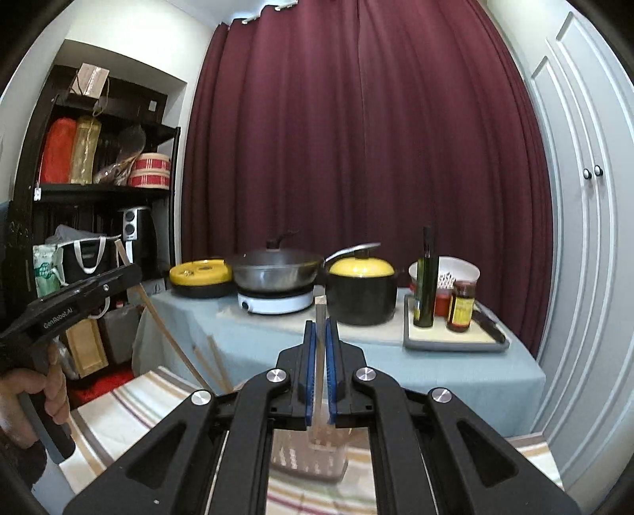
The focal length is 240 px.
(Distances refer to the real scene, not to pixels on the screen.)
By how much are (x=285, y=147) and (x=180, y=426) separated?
119.2 cm

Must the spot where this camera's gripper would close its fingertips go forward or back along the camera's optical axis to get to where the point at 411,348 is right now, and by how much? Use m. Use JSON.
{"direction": "forward", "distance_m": 0.410}

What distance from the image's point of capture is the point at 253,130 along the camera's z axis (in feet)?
3.398

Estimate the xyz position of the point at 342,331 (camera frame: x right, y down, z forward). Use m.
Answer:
(0.059, 0.171, 0.637)

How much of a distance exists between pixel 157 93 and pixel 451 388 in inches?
77.56

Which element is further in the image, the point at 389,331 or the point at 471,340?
the point at 389,331

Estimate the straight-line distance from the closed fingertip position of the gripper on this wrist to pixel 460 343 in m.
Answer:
0.516

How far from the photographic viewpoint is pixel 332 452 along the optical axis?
0.870ft

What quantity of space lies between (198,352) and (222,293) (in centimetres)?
23.6

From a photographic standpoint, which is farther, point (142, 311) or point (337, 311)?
point (142, 311)

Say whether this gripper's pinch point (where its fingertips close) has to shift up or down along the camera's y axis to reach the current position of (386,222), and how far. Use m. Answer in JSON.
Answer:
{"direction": "up", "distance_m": 0.215}

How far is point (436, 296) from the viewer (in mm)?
593

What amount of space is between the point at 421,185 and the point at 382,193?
16.6cm

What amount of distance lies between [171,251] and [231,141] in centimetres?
64.9

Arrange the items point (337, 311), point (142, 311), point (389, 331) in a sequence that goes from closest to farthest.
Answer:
point (389, 331), point (337, 311), point (142, 311)

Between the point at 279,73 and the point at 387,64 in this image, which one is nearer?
the point at 387,64

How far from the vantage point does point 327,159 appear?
99.8 cm

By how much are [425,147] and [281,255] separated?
2.367 ft

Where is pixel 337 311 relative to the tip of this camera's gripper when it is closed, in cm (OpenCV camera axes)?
(4.8, 9.2, 56.4)

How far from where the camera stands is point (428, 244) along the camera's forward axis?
0.577 metres

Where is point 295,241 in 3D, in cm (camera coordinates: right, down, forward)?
(-11.4, -11.8, 111.2)

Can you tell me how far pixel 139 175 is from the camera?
32.57 inches

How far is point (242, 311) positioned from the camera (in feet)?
2.505

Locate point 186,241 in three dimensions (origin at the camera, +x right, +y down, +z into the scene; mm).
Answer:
(-726, -139, 1175)

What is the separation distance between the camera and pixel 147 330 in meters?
0.732

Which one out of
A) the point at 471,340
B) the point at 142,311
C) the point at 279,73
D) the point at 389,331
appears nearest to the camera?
the point at 471,340

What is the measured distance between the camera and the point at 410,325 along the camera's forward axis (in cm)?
61.9
